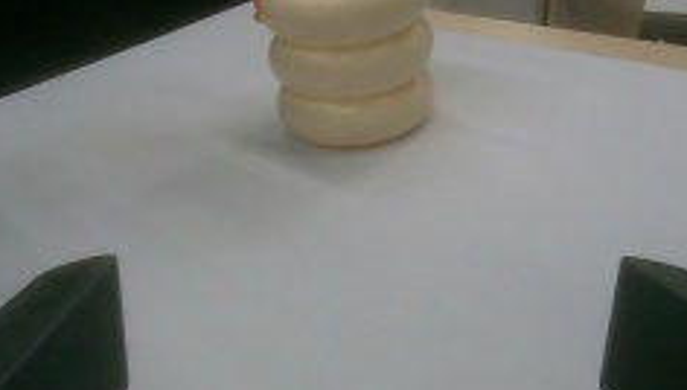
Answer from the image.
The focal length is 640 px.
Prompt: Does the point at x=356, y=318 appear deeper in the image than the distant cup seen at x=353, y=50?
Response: No.

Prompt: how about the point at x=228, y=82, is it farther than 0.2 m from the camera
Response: Yes.

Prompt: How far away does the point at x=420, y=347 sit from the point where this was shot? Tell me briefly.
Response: The point at x=420, y=347 is at a depth of 0.255 m.

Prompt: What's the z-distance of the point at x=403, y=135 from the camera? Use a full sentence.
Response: The photo places the point at x=403, y=135 at a depth of 0.410 m.

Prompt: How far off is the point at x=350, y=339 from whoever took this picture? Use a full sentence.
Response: From the viewpoint of this photo, the point at x=350, y=339 is 0.264 m away.

